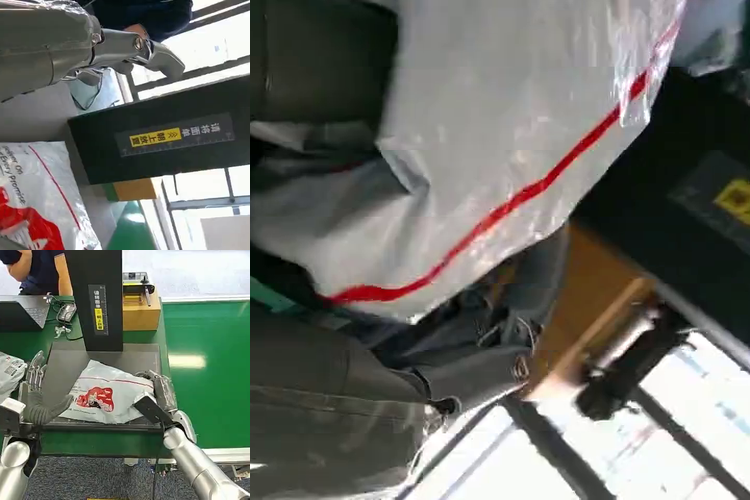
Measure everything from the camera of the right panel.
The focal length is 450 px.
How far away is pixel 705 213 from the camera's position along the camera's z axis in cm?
31.6

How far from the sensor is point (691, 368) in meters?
2.51

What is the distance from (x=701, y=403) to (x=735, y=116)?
2.47 metres

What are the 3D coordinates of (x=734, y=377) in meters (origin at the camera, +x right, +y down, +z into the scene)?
(1.249, 0.680, 2.404)

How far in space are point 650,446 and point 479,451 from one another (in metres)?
1.02

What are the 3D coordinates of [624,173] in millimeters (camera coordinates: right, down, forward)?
(95, -59, 348)

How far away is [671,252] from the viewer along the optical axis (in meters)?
0.32

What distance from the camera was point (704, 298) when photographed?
299 mm

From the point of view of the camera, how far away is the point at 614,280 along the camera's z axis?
0.45 metres

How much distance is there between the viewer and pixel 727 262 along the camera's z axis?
0.30 m

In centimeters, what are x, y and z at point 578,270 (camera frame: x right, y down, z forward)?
(8.0, 2.1, 46.2)

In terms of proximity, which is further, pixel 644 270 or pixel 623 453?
pixel 623 453

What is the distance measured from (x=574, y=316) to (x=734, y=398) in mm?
2354

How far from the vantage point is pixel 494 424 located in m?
2.82

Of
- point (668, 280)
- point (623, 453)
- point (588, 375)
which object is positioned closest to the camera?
point (668, 280)

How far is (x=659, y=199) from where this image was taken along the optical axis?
0.33 metres

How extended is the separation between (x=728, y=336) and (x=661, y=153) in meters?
0.14

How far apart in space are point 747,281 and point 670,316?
0.19 m

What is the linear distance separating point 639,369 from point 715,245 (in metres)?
0.23

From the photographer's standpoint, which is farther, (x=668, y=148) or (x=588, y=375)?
(x=588, y=375)

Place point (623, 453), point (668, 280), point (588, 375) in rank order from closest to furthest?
point (668, 280), point (588, 375), point (623, 453)

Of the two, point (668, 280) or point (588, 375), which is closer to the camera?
point (668, 280)

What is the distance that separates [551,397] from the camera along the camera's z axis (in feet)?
1.68
